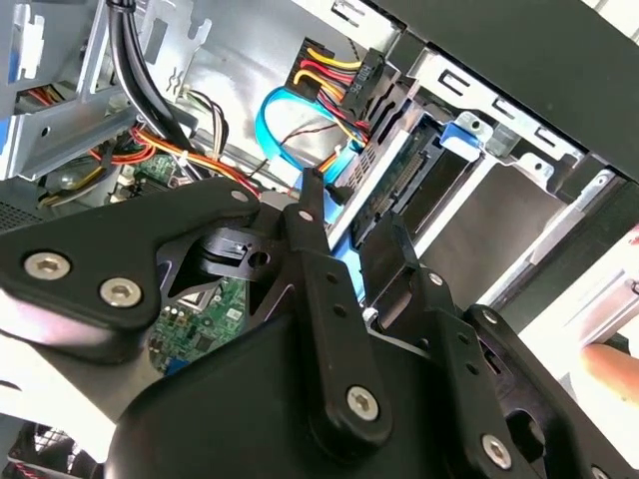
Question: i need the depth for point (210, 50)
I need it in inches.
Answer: 11.7 inches

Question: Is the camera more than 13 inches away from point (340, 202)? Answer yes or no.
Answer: no

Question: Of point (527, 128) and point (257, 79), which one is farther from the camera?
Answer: point (257, 79)

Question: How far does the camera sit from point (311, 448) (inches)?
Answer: 2.4 inches

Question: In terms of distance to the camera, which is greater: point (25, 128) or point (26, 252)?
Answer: point (25, 128)

